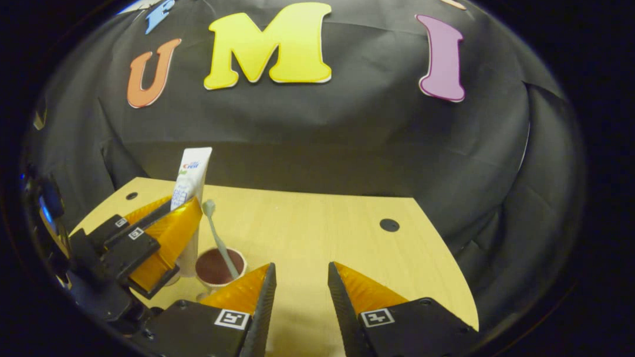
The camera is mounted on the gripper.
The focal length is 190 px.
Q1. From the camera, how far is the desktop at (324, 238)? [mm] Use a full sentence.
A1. From the viewpoint of this photo, the desktop at (324, 238) is 388 mm away.

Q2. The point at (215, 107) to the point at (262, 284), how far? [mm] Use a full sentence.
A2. The point at (215, 107) and the point at (262, 284) sit about 497 mm from each other.

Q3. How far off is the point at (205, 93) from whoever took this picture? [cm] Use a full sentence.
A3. The camera is separated from the point at (205, 93) by 41.2 cm.

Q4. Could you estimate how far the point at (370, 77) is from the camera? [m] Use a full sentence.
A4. The point at (370, 77) sits 0.385 m from the camera.

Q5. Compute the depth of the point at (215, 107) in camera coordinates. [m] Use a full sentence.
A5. Relative to the camera, the point at (215, 107) sits at a depth of 0.430 m.

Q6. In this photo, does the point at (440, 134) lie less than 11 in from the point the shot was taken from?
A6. No

